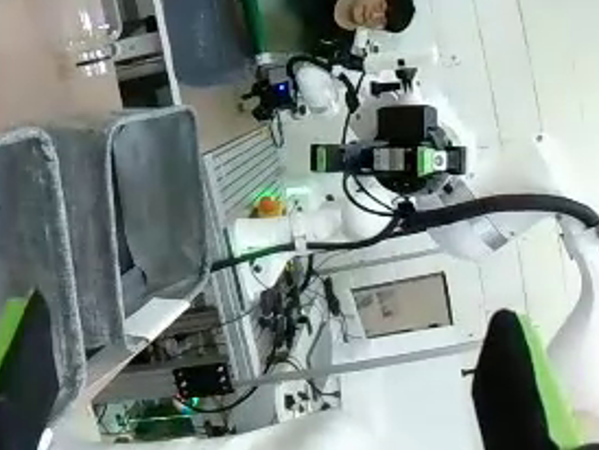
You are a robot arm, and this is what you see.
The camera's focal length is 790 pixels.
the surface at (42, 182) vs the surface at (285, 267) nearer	The surface at (42, 182).
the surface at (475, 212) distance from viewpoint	0.8 m.
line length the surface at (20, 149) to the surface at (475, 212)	0.5 m.
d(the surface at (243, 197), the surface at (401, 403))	0.7 m.
